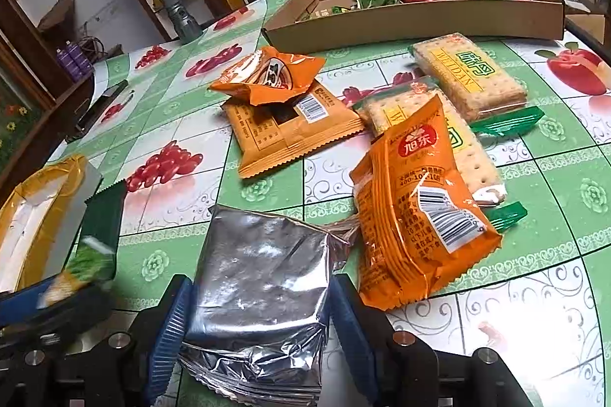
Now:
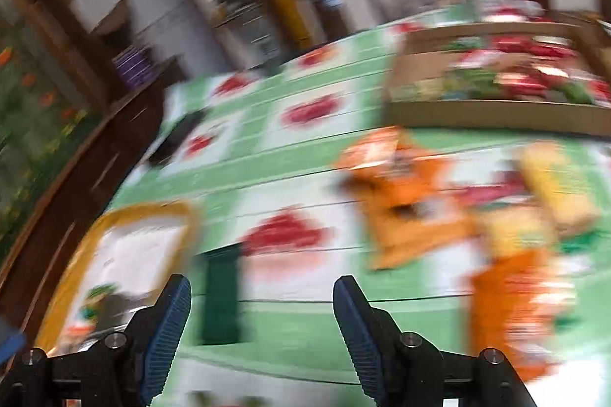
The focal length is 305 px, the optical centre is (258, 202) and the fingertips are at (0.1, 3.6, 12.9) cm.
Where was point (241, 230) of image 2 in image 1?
[126, 173]
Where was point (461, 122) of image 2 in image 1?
[358, 38]
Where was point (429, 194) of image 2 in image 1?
[298, 94]
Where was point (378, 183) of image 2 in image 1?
[247, 97]
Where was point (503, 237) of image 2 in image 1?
[389, 119]
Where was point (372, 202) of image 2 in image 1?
[244, 119]
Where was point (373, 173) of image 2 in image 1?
[239, 86]
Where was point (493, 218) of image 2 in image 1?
[376, 107]
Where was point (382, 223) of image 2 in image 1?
[245, 132]
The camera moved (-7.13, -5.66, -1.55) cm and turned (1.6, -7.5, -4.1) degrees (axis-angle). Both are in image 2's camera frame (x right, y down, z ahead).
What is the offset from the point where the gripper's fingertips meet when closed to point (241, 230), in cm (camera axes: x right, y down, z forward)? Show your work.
Same point in image 1: (126, 173)
Lens distortion: too large to triangulate
Depth by eye ≈ 30.7 cm
Right of the camera = (x − centre x) × depth / focal length = (241 − 258) × 30.7 / 305 = -1.7 cm
Down from the camera = (y − centre y) × depth / focal length = (230 − 202) × 30.7 / 305 = 2.8 cm
From the fingertips = (right, down, depth) − fingertips = (-1.7, 2.8, 30.7) − (0.1, 3.6, 12.9) = (-1.8, -0.8, 17.8) cm
Between the fingers? no
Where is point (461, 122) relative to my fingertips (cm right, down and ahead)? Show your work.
Same point in image 1: (358, 38)
Lens distortion: too large to triangulate
Depth by eye ≈ 24.4 cm
Right of the camera ≈ 20.0 cm
Down from the camera ≈ -7.8 cm
From the fingertips = (right, down, depth) − fingertips = (20.0, -7.8, 24.4) − (0.1, 3.6, 12.9) = (19.9, -11.4, 11.5) cm
Between the fingers? no
